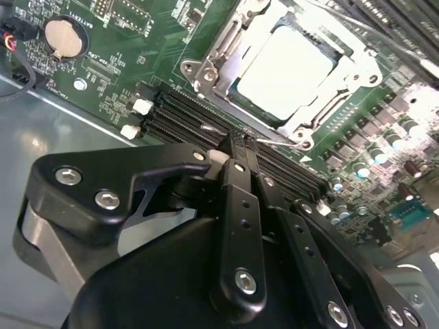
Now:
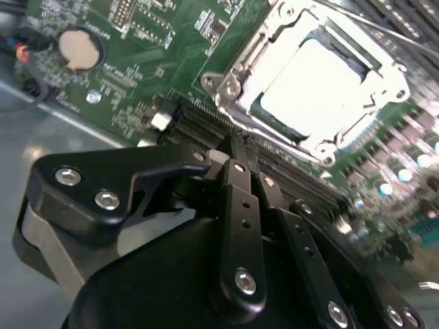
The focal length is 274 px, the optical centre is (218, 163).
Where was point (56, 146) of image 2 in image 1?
[47, 132]
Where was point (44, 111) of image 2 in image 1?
[34, 97]
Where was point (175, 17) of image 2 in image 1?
[152, 6]
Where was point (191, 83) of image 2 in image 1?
[171, 70]
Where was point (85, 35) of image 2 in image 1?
[69, 24]
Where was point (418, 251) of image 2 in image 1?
[397, 233]
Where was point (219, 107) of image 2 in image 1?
[199, 93]
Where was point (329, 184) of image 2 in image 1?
[309, 168]
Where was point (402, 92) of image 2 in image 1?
[375, 77]
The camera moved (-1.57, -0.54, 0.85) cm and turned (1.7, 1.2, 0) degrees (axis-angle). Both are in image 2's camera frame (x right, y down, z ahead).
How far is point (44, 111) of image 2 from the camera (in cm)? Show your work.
Same point in image 1: (34, 97)
Lens distortion: small
With the camera's turn undone = (34, 97) rotated by (-1.7, -1.2, 0) degrees = (27, 105)
Disparity in x = 27 - 44 = -17 px
Pixels from centre = 27 - 218 = -191 px
Depth = (focal length * move right - pixels from centre * move ahead) / disparity = (274 * (-1.57) - (-191) * 0.85) / (-17) = (-430.18 - (-162.35)) / (-17) = -267.83 / (-17) = 15.8 cm
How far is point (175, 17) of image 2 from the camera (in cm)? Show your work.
Same point in image 1: (152, 6)
Lens distortion: small
With the camera's turn undone = (152, 6) rotated by (-1.7, -1.2, 0) degrees = (147, 16)
Disparity in x = 147 - 175 = -28 px
Pixels from centre = 147 - 218 = -71 px
Depth = (focal length * move right - pixels from centre * move ahead) / disparity = (274 * (-1.57) - (-71) * 0.85) / (-28) = (-430.18 - (-60.35)) / (-28) = -369.83 / (-28) = 13.2 cm
